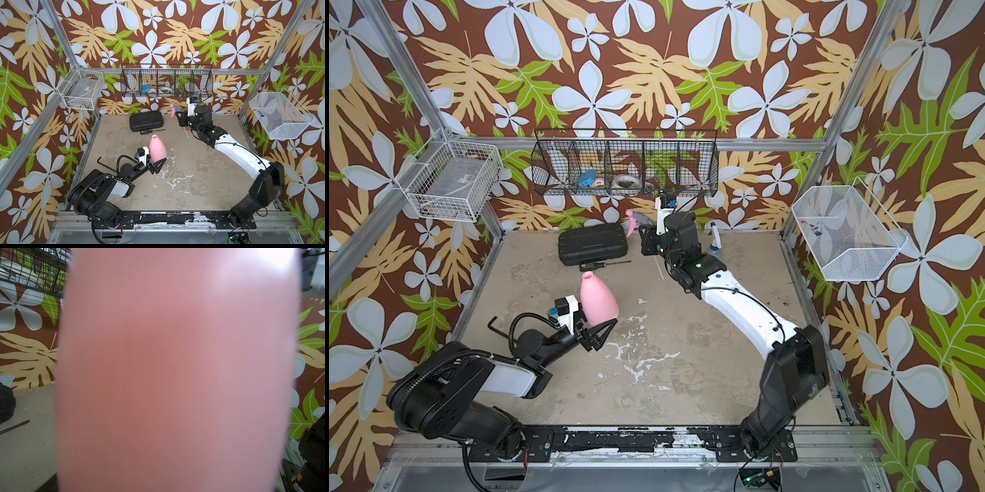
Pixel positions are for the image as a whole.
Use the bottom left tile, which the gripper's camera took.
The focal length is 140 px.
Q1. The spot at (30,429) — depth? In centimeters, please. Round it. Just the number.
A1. 29

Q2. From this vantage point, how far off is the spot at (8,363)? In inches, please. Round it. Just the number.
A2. 15

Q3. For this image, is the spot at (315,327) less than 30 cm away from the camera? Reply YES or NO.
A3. NO

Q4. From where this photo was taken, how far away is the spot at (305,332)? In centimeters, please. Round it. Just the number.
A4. 53

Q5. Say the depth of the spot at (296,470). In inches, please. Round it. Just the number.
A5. 16

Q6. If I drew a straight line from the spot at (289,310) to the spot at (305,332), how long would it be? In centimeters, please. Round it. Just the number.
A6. 67

